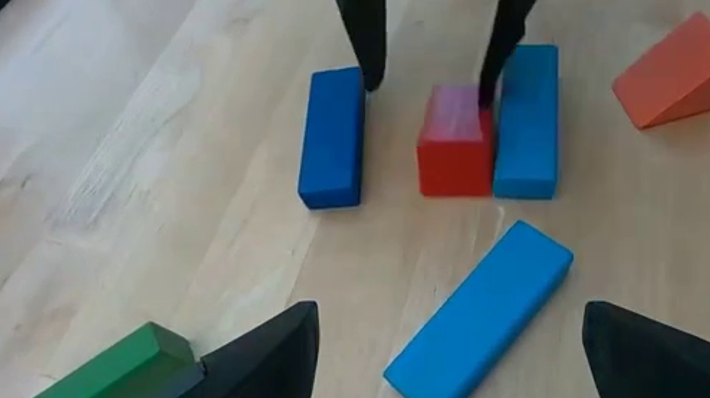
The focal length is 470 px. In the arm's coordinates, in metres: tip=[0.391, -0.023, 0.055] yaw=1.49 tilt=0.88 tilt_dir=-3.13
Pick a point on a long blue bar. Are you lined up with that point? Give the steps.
Long blue bar: at (479, 321)
Spot straight below the gripper: (452, 382)
Error right in the picture ≈ 0.010 m
Error up in the picture ≈ 0.020 m
Picture right, in the arm's axes = (cos(yaw), sin(yaw)) = (cos(1.49), sin(1.49)) = (0.081, 0.997)
Picture up, in the arm's axes = (-sin(yaw), cos(yaw)) = (-0.997, 0.081)
Move = error right × picture right + error up × picture up = 0.010 × (0.081, 0.997) + 0.020 × (-0.997, 0.081) = (-0.019, 0.012) m
New position = tip + move = (0.391, -0.023) + (-0.019, 0.012) = (0.372, -0.011) m
Length of the move = √((-0.019)² + 0.012²) = 0.022 m
Lined up (within 0.02 m)? 0.022 ≥ 0.02, so no
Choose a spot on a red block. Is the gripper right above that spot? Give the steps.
Red block: at (456, 138)
Spot straight below the gripper: (452, 382)
Error right in the picture ≈ 0.007 m
Error up in the picture ≈ 0.091 m
Picture right, in the arm's axes = (cos(yaw), sin(yaw)) = (cos(1.49), sin(1.49)) = (0.081, 0.997)
Picture up, in the arm's axes = (-sin(yaw), cos(yaw)) = (-0.997, 0.081)
Move = error right × picture right + error up × picture up = 0.007 × (0.081, 0.997) + 0.091 × (-0.997, 0.081) = (-0.090, 0.014) m
New position = tip + move = (0.391, -0.023) + (-0.090, 0.014) = (0.301, -0.009) m
Length of the move = √((-0.090)² + 0.014²) = 0.091 m
Lined up (within 0.02 m)? 0.091 ≥ 0.02, so no
